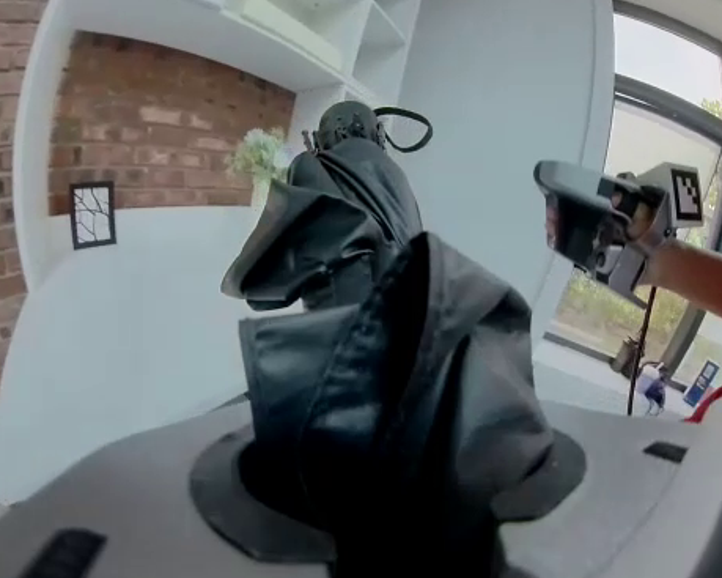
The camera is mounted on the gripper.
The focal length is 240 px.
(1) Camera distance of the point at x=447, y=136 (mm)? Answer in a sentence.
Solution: Measured from the camera, the point at x=447, y=136 is 989 mm away.
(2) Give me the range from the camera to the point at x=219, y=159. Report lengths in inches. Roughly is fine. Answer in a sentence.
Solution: Relative to the camera, the point at x=219, y=159 sits at a depth of 26 in.
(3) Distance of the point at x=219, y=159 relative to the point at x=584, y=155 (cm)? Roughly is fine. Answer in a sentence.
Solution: A string stretched from the point at x=584, y=155 to the point at x=219, y=159 would measure 142 cm.
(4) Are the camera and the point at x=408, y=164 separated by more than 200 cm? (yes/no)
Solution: no
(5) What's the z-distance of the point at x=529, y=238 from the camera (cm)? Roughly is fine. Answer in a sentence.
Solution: The point at x=529, y=238 sits 91 cm from the camera.
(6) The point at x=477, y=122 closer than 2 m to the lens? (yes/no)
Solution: yes
